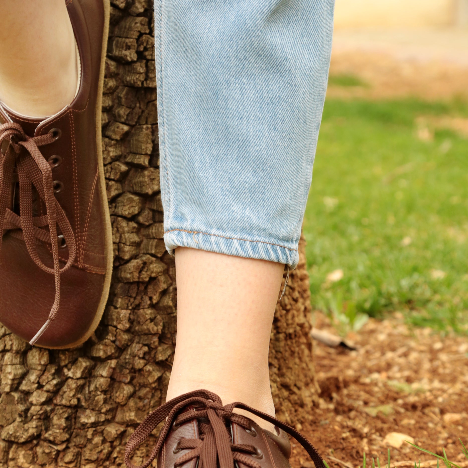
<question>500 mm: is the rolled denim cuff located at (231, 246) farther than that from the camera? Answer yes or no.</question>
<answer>yes</answer>
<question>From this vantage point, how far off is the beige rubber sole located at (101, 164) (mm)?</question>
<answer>729 mm</answer>
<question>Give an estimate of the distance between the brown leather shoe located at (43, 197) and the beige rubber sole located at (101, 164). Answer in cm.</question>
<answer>5.1 cm</answer>
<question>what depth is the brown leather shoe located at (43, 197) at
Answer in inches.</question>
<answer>27.7 in</answer>
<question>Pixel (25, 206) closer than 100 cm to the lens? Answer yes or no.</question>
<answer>yes</answer>
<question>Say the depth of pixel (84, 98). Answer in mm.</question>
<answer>707 mm</answer>
